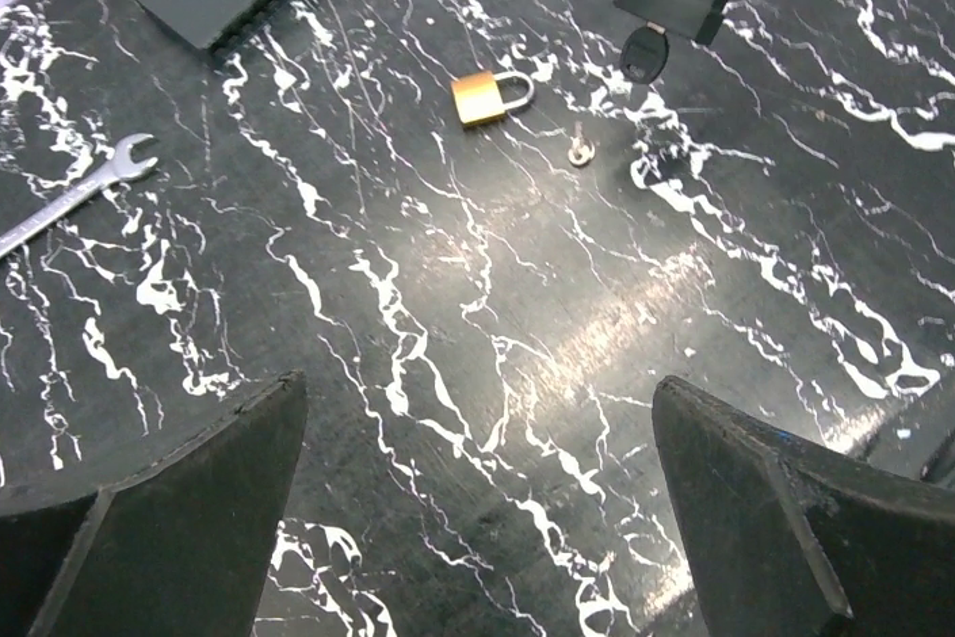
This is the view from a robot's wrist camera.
If a push sent the wrench at pixel (119, 170) sliding toward the brass padlock at pixel (482, 107), which direction would it head from the camera's viewpoint, right or left?
Answer:
right
Sliding the camera sideways to centre the wrench at pixel (119, 170), which way should it move, left or right?
Answer:
left
